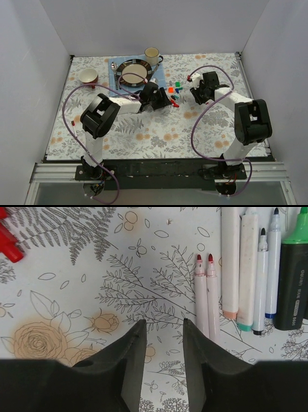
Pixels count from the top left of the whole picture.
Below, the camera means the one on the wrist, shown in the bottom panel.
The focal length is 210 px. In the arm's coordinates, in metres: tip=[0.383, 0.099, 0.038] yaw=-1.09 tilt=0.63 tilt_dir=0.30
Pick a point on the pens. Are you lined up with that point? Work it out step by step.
Pens: pixel (230, 245)
Where the gripper would land, going straight down: (160, 312)
Offset right in the picture ≈ 0.051 m
Offset up in the picture ≈ 0.053 m
Picture right, in the arm's axes = (cos(yaw), sin(yaw)) = (cos(-1.09), sin(-1.09)) = (0.462, -0.887)
Picture up, in the arm's axes = (-sin(yaw), cos(yaw)) = (0.887, 0.462)
Move = offset right × picture right + offset up × picture up = 0.051 × (0.462, -0.887) + 0.053 × (0.887, 0.462) = (0.071, -0.021) m
Goal = tip + move = (0.383, 0.099) + (0.071, -0.021) = (0.454, 0.078) m
Distance to move = √(0.071² + (-0.021)²) = 0.074 m
Lined up (within 0.02 m)? 0.074 ≥ 0.02, so no
